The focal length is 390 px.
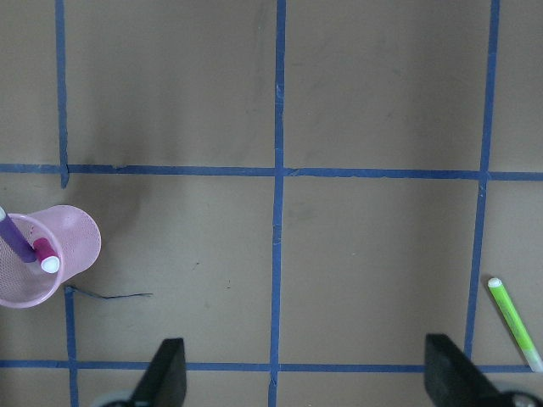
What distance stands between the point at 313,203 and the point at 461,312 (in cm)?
22.6

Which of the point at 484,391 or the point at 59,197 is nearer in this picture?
the point at 484,391

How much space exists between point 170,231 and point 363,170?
0.235 m

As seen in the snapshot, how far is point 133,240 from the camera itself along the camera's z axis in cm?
46.4

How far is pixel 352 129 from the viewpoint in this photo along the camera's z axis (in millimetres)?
450

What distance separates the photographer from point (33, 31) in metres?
0.433

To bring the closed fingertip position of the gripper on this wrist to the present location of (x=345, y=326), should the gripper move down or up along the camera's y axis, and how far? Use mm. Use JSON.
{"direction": "down", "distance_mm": 91}

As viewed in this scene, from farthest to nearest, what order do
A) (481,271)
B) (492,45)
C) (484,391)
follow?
(481,271)
(492,45)
(484,391)

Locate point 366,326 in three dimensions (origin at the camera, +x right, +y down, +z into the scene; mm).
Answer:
(113, 150, 480)

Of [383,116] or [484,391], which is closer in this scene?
[484,391]

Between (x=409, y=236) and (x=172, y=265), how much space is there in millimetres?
282

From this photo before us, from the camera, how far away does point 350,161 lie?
0.455 meters

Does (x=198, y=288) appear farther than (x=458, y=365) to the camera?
Yes

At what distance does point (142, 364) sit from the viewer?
48.3 cm

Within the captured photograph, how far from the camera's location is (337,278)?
47.2cm

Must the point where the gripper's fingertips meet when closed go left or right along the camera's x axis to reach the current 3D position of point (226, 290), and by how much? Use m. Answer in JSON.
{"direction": "left", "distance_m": 0.068}

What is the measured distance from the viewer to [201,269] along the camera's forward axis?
46.9 centimetres

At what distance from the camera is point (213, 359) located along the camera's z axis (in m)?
0.483

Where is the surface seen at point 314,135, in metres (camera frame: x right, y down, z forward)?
(0.047, -0.078, 0.450)

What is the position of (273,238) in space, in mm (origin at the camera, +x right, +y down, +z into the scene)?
(0, 41, 465)

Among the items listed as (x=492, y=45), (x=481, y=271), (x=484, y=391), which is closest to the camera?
(x=484, y=391)

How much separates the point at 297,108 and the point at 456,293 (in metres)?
0.292

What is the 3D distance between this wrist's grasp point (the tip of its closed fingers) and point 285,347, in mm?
343

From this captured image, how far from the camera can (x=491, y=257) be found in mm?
470

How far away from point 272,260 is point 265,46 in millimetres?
245

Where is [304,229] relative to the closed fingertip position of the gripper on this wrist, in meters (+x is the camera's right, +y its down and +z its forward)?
(0.025, -0.027, 0.304)

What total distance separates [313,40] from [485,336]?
1.341 ft
